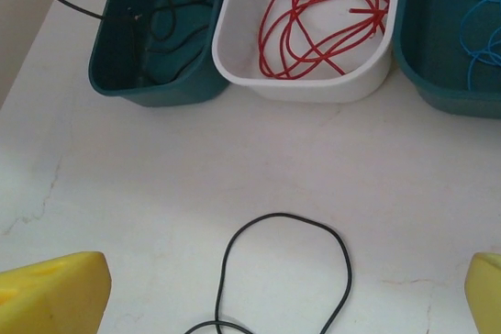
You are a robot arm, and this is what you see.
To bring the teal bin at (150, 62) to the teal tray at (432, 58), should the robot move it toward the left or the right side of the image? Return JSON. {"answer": "right"}
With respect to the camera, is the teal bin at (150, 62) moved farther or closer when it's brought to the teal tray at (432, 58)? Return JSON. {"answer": "closer"}
